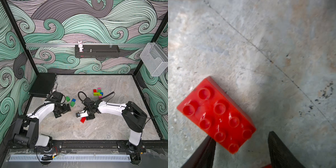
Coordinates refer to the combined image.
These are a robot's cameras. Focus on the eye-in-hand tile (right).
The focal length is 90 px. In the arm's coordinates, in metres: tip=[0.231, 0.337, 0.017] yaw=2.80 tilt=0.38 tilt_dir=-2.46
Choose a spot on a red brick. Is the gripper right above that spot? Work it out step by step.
Red brick: pixel (216, 116)
Spot straight below the gripper: (240, 136)
Gap right in the image ≈ -0.022 m
Gap up in the image ≈ 0.026 m
Image right, in the arm's axes = (cos(yaw), sin(yaw)) = (cos(2.80), sin(2.80)) = (-0.942, 0.335)
Image up, in the arm's axes = (-sin(yaw), cos(yaw)) = (-0.335, -0.942)
Move = gap right × image right + gap up × image up = -0.022 × (-0.942, 0.335) + 0.026 × (-0.335, -0.942) = (0.012, -0.032) m
New position = tip + move = (0.231, 0.337) + (0.012, -0.032) = (0.243, 0.305) m
Length of the move = √(0.012² + (-0.032)²) = 0.034 m
Lined up (within 0.02 m)? 0.034 ≥ 0.02, so no
